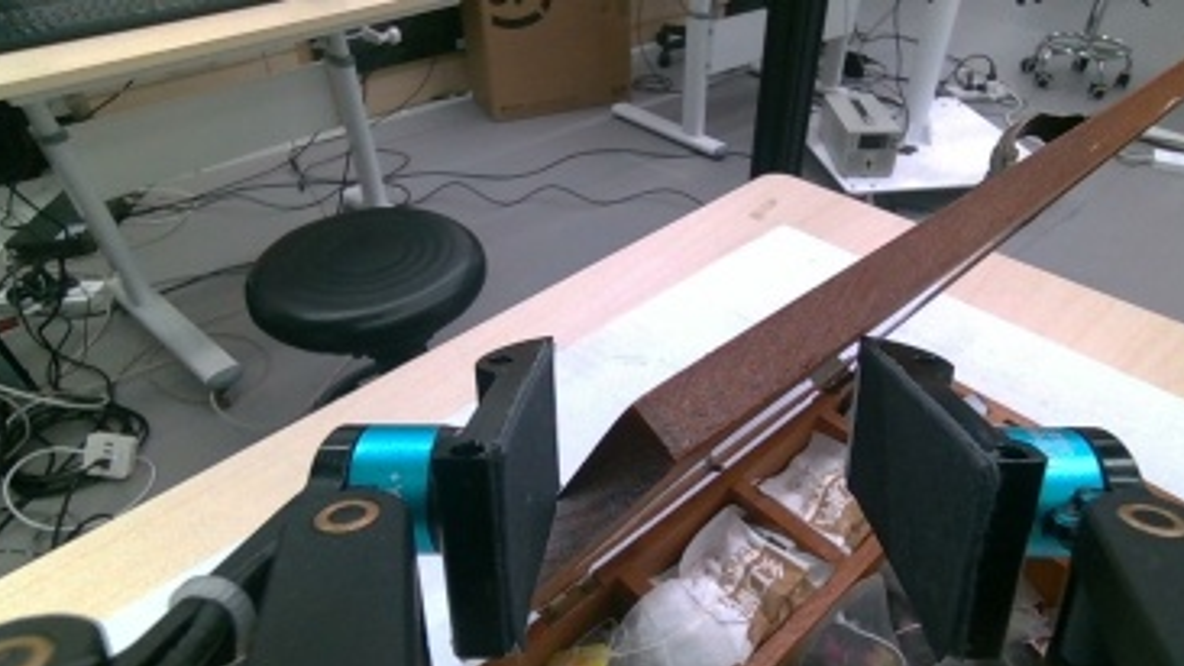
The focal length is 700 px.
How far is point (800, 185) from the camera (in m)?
0.660
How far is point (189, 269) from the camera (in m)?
1.738
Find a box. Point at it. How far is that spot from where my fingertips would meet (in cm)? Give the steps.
Where the fingertips would meet: at (708, 426), depth: about 11.2 cm
Box: at (545, 46), depth: about 232.9 cm
Forward = object depth - fingertip depth = 232.9 - 11.2 = 221.7 cm
Right of the fingertips: about -33.1 cm
Down from the fingertips: about -113.7 cm
Total distance = sqrt(forward^2 + right^2 + down^2) = sqrt(221.7^2 + (-33.1)^2 + (-113.7)^2) = 251.3 cm
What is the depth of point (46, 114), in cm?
125.1
